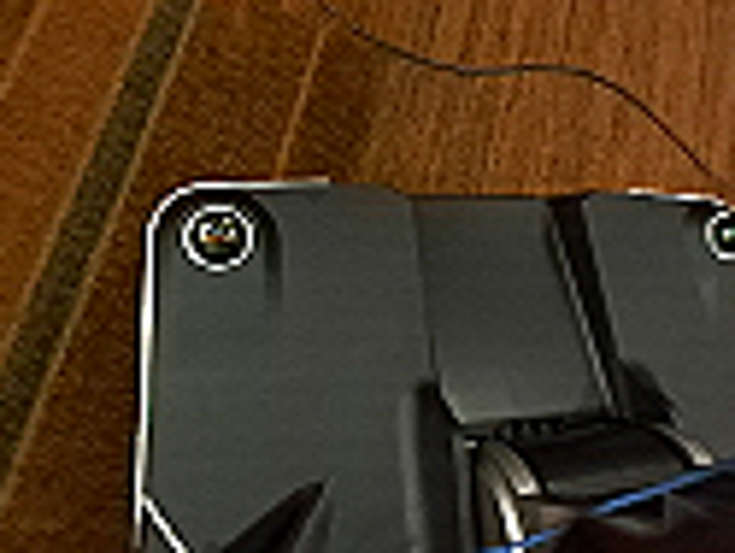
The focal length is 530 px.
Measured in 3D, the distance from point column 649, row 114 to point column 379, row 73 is 528 millimetres.
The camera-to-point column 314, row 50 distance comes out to 804 millimetres.
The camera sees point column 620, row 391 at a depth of 490 millimetres.
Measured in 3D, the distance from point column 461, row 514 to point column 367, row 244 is 235 millimetres.
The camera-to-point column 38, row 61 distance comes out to 712 millimetres.
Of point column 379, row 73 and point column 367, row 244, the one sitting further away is point column 379, row 73.
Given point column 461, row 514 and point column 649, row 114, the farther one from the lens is point column 649, row 114.
